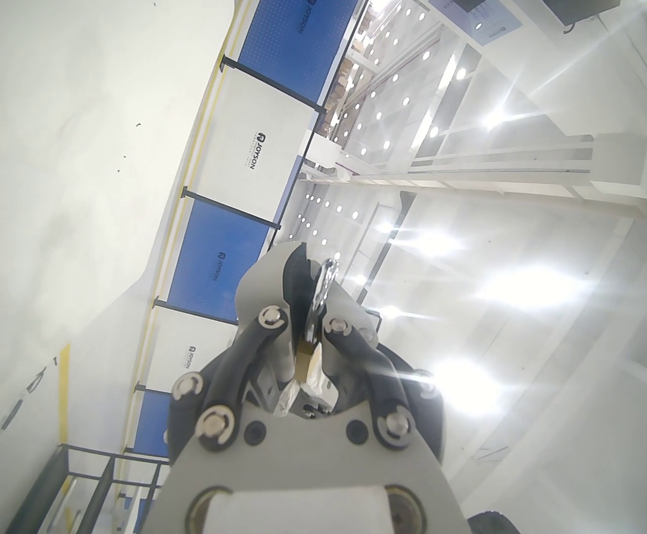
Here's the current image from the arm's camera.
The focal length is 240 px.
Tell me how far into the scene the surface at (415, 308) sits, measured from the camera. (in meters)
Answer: It's roughly 5.23 m from the lens.
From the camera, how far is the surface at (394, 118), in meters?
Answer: Depth: 6.93 m.
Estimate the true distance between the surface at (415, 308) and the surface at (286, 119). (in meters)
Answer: Best guess: 4.40 m.
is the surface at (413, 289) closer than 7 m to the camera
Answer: Yes.
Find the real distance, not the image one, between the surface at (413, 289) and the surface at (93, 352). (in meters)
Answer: The distance is about 5.34 m.
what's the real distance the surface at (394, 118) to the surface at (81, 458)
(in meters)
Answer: Estimated: 9.02 m.
